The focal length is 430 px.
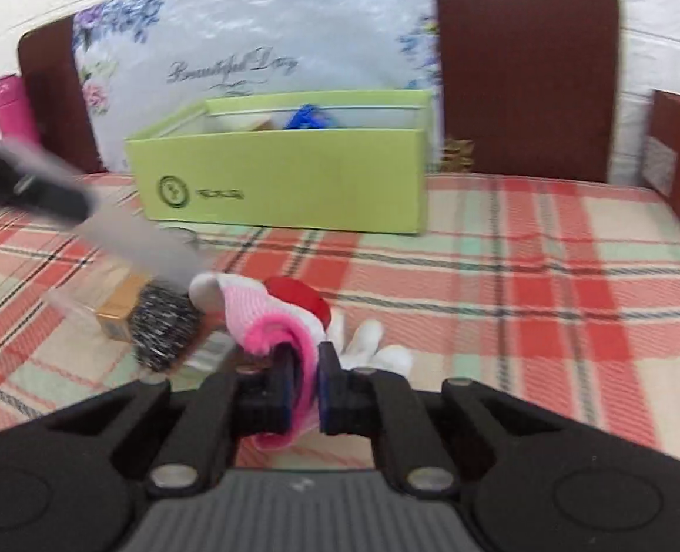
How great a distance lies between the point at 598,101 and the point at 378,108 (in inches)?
9.88

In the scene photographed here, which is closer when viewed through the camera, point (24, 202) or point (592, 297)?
point (24, 202)

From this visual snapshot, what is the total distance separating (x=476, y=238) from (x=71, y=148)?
60.7 cm

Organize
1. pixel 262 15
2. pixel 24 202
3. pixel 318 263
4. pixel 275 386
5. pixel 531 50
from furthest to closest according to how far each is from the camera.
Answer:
pixel 262 15 → pixel 531 50 → pixel 318 263 → pixel 24 202 → pixel 275 386

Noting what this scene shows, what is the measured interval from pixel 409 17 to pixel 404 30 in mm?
15

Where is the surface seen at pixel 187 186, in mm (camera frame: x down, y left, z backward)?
(-82, 140, -382)

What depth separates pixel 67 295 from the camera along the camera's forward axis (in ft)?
1.044

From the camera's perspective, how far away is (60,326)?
0.943 feet

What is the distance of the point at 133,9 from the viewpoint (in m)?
0.436

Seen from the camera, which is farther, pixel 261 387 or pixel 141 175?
pixel 141 175

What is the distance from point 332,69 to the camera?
44.3 cm

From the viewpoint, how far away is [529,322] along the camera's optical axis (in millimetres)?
269

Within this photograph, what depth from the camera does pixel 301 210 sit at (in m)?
0.368

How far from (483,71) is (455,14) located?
6.7cm

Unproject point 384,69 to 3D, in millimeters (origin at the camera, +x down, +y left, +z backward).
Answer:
(-220, -51, -431)

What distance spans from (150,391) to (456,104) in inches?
17.47

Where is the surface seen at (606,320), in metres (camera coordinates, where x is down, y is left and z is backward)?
(0.033, -0.183, -0.260)

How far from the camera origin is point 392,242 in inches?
14.00

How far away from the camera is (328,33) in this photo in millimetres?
420

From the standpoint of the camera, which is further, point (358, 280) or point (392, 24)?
point (392, 24)

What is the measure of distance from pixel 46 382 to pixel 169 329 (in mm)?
101

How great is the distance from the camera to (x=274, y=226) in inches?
15.21

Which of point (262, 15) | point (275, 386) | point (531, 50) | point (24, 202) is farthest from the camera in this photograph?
point (262, 15)
